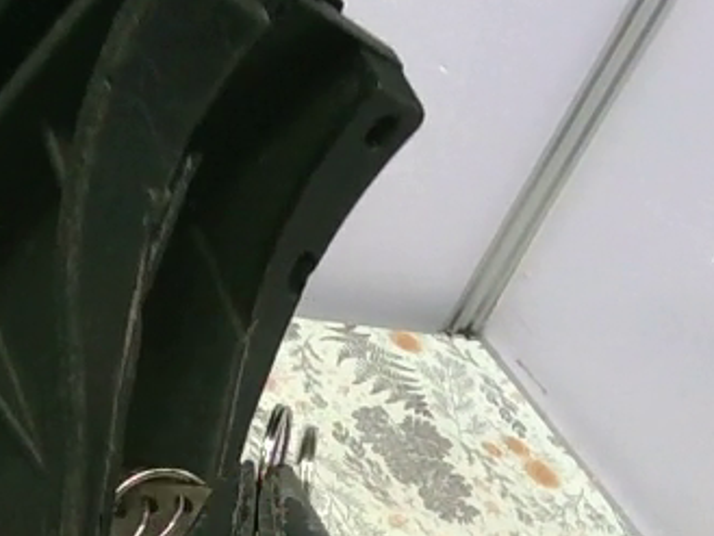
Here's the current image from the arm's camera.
point 424,261 camera range ... 1039 mm
3D dist point 508,346 to point 105,359 ... 955 mm
farther object (point 459,333 | point 29,498) ... point 459,333
point 105,359 observed depth ... 137 mm
